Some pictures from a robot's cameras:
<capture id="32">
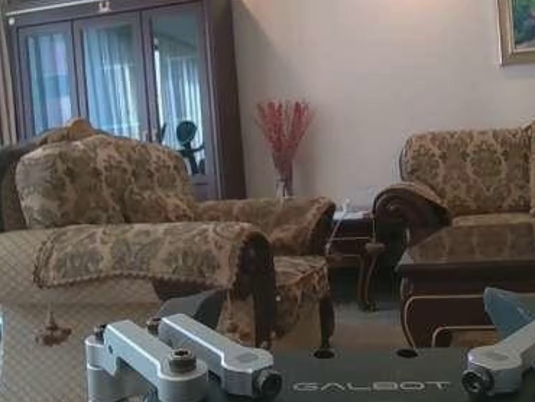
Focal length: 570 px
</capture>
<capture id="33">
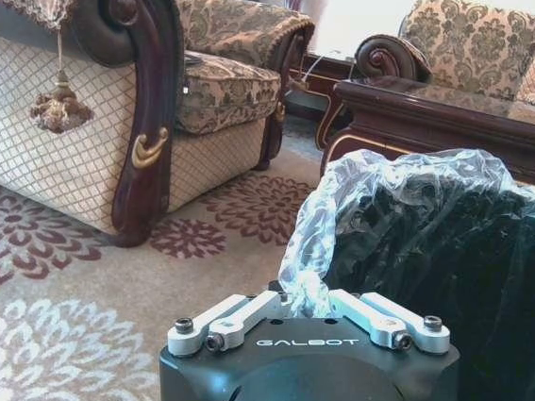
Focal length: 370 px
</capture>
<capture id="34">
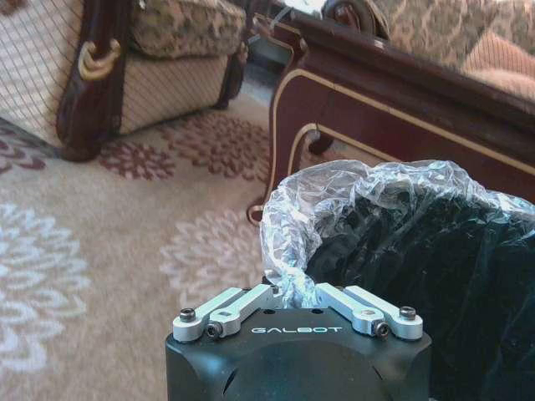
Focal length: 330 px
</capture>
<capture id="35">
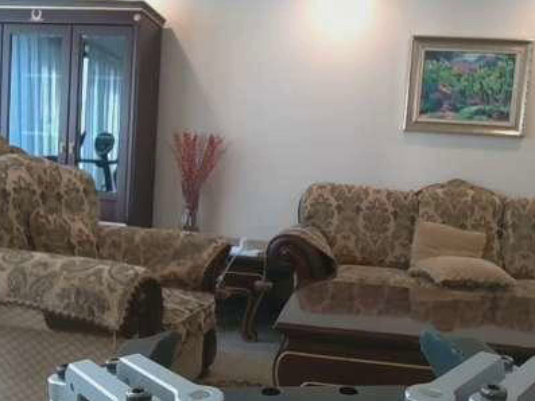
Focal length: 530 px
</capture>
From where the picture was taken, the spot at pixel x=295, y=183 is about 3.85 m away.
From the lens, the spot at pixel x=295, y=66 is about 3.84 m away.
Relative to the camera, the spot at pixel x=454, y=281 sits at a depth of 2.75 m.
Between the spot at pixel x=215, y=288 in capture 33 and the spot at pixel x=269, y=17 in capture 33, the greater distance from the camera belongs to the spot at pixel x=269, y=17 in capture 33.
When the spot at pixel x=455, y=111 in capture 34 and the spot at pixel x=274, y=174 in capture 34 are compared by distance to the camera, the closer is the spot at pixel x=455, y=111 in capture 34.
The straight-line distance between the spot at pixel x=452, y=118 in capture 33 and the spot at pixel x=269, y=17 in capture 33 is 1.02 m.
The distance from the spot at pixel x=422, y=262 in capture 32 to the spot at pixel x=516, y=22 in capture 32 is 2.51 m.
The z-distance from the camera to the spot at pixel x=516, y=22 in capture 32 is 3.44 m.
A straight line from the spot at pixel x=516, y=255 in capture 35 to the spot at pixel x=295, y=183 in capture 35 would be 1.54 m long.
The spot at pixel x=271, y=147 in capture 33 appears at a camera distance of 1.63 m.
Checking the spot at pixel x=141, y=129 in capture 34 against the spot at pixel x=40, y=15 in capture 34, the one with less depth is the spot at pixel x=40, y=15 in capture 34.
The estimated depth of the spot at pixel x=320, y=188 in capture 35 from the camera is 3.56 m.
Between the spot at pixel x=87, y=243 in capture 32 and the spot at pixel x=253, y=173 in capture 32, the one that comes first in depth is the spot at pixel x=87, y=243 in capture 32.
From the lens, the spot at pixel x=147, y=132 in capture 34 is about 1.14 m away.
